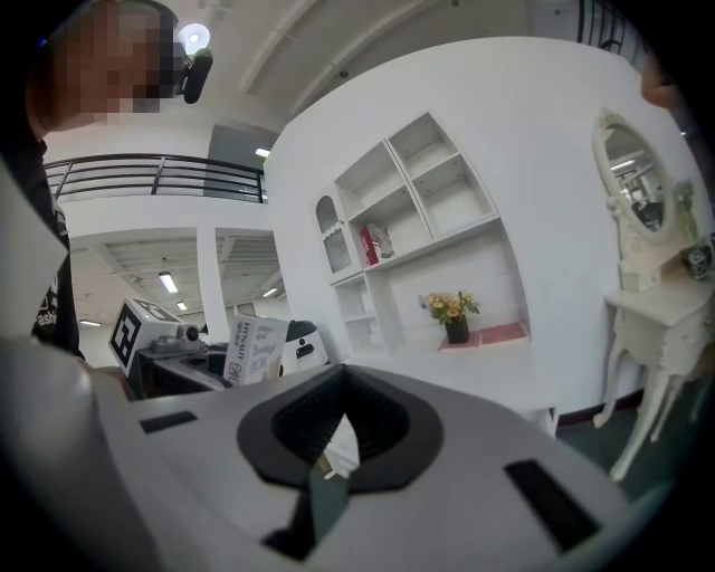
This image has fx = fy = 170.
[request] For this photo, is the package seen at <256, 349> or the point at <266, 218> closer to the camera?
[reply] package seen at <256, 349>
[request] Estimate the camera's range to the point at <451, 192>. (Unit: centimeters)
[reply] 78.9
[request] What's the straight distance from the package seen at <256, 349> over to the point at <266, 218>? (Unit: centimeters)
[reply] 250.1
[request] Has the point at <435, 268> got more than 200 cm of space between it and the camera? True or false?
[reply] false
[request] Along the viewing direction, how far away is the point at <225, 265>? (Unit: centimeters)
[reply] 277.3
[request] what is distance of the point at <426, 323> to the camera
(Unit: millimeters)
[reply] 981
